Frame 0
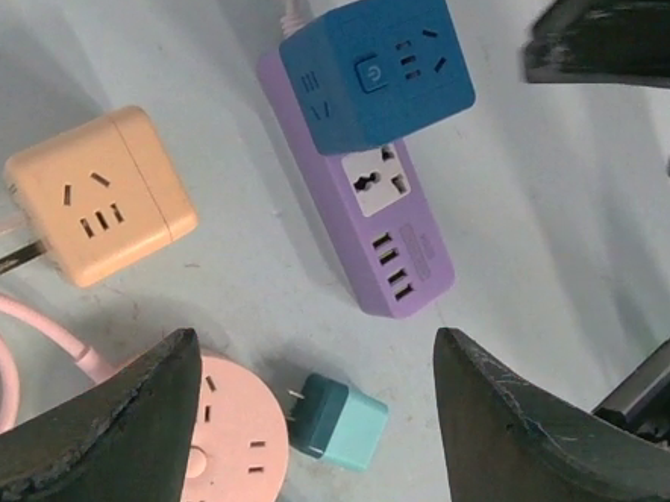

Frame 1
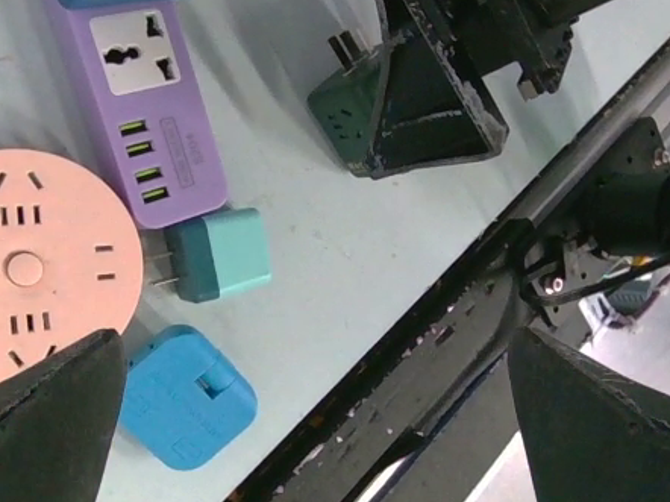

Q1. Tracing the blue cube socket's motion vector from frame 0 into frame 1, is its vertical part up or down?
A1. down

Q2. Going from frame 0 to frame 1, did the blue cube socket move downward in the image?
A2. yes

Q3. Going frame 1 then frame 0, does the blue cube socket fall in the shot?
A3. no

